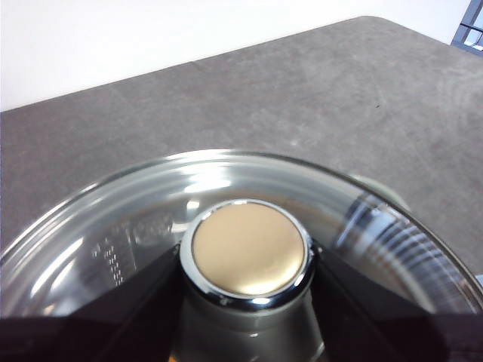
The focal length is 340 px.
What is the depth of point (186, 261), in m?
0.10
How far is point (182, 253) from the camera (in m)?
0.10
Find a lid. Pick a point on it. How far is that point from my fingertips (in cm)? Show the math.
Where the fingertips would meet: pixel (246, 250), depth ≈ 13.3 cm
Lid: pixel (98, 237), depth ≈ 17.3 cm
Forward = object depth − fingertip depth = 17.3 − 13.3 = 4.0 cm
Right of the fingertips ≈ -7.5 cm
Down from the fingertips ≈ 0.2 cm
Distance = √(forward² + right² + down²) = √(4.0² + (-7.5)² + 0.2²) = 8.5 cm
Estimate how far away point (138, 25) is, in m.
0.54
